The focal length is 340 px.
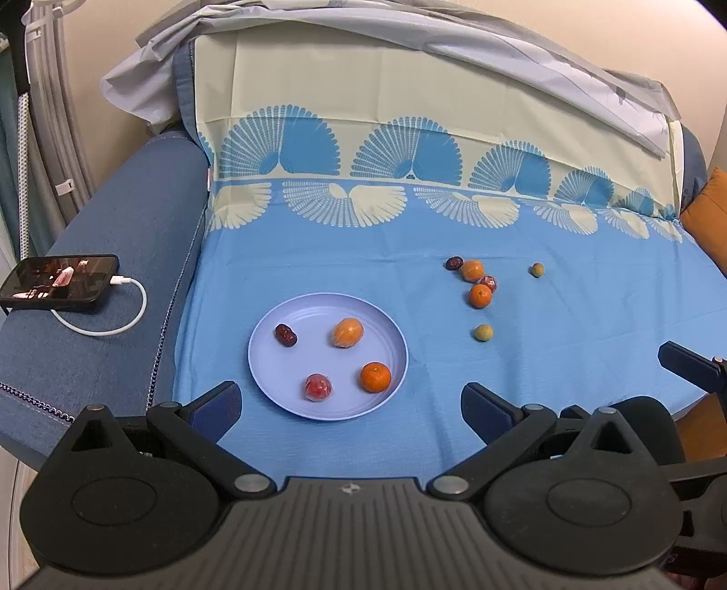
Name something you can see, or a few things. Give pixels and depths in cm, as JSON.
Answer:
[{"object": "lilac plate", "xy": [268, 364], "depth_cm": 40.5}, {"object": "date", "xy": [286, 336], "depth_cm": 42.5}]

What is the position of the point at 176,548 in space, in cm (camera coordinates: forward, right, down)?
(3.8, -2.9, 3.9)

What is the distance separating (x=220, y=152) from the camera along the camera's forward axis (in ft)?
2.033

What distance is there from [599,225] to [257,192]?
3.012 feet

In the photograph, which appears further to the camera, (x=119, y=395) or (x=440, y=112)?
(x=440, y=112)

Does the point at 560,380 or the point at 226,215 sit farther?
the point at 226,215

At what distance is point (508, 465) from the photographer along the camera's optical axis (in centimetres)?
6.4

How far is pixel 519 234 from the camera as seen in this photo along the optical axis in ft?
2.232

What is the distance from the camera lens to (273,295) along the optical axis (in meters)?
0.504

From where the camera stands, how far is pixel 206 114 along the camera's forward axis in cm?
58.6

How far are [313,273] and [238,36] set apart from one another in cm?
53.0

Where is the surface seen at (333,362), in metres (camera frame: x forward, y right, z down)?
(0.422, -0.026, 0.075)

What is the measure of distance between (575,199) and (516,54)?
18.78 inches

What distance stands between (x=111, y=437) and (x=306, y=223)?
24.06 inches

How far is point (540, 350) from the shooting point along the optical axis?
45.6cm

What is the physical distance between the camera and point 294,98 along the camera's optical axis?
60.1 cm

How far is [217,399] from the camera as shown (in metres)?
0.113

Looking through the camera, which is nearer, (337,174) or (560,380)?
(560,380)
